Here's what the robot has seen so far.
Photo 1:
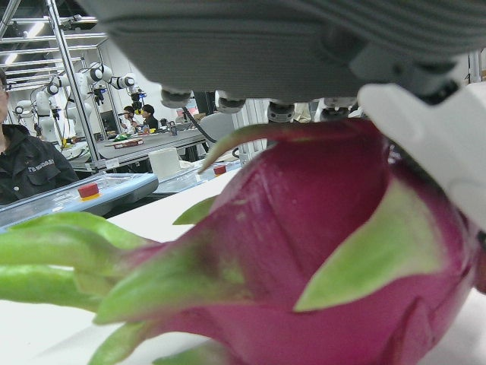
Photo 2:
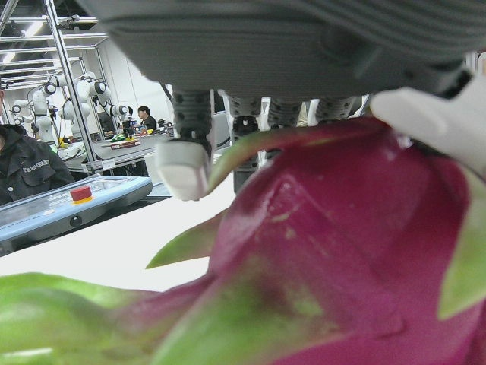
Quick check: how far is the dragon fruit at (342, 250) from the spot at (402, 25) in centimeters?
about 4.9 centimetres
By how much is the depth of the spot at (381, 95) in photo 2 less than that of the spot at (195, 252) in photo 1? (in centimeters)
2.2 centimetres
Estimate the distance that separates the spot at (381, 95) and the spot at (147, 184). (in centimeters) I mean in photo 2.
about 55.4 centimetres
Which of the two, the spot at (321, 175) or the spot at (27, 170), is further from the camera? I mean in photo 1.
the spot at (27, 170)
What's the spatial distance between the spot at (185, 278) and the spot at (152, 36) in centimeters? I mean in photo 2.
about 21.7 centimetres
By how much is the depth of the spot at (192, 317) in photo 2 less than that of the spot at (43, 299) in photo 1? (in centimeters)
2.8 centimetres
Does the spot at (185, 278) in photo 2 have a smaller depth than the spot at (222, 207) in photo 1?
nope
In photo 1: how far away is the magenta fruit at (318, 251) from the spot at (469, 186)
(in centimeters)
about 3.8 centimetres
